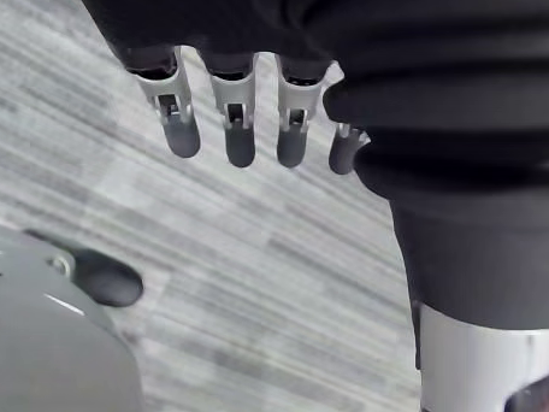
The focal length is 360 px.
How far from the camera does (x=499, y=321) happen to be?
0.07 meters

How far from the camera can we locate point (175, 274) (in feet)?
2.00

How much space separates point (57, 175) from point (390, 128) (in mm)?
606

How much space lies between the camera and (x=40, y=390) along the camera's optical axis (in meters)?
0.16

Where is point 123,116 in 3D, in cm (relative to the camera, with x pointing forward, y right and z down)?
(59.6, -24.5, -14.4)

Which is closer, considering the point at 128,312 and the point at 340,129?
the point at 340,129

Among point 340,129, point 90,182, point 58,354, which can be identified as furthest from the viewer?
point 90,182

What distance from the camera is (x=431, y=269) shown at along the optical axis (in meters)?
0.07

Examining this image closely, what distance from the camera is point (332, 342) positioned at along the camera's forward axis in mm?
707

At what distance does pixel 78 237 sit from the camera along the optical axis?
56.2cm

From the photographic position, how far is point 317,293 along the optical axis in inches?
27.63

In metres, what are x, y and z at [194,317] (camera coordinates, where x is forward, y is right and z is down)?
(0.617, -0.140, 0.195)

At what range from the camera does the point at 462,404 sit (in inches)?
2.92

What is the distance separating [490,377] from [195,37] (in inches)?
3.88

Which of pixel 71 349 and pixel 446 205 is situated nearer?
pixel 446 205

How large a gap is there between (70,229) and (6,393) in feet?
1.50

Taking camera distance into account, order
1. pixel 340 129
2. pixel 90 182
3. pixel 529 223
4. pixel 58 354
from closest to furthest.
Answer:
1. pixel 529 223
2. pixel 340 129
3. pixel 58 354
4. pixel 90 182

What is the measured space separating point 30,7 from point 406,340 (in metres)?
0.91

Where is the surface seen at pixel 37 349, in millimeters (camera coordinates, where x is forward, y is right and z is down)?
(188, -127, 77)

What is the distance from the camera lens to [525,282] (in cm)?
6.1

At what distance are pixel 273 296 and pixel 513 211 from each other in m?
0.64

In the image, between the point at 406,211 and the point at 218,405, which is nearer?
the point at 406,211

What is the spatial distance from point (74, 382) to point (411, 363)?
0.76 metres
